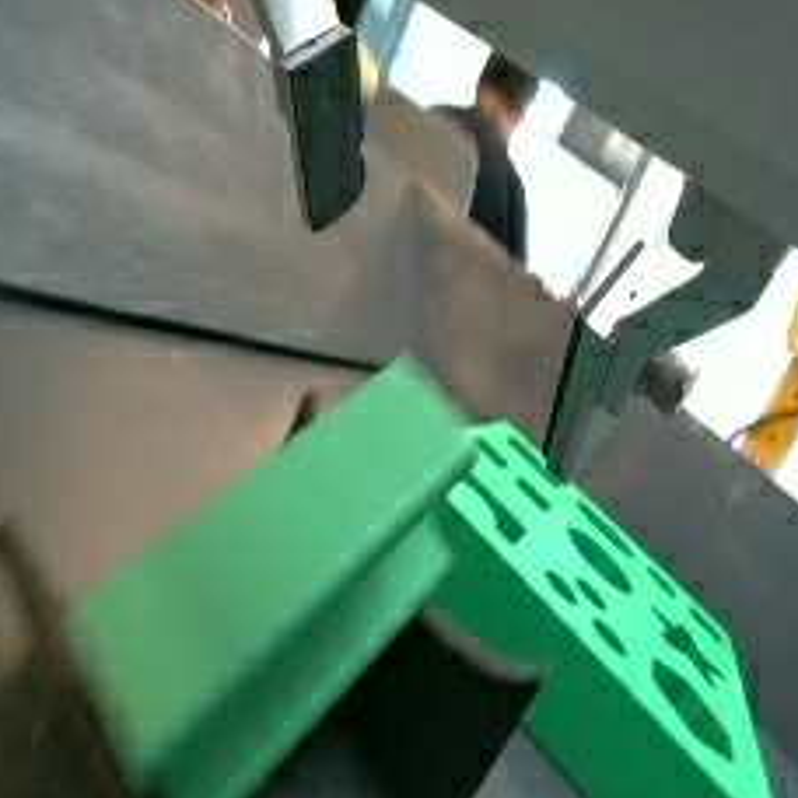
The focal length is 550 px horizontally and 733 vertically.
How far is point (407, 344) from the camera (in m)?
0.634
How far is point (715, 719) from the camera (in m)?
0.304
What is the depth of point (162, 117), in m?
0.381
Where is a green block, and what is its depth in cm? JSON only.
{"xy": [215, 652], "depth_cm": 11.5}
